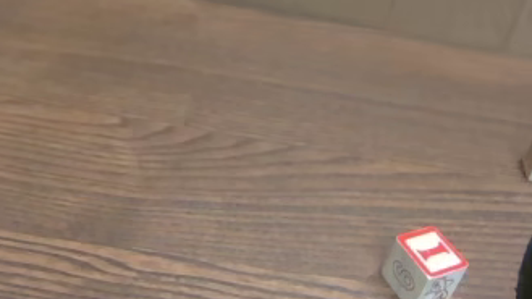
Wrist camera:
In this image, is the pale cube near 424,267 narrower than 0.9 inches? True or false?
false
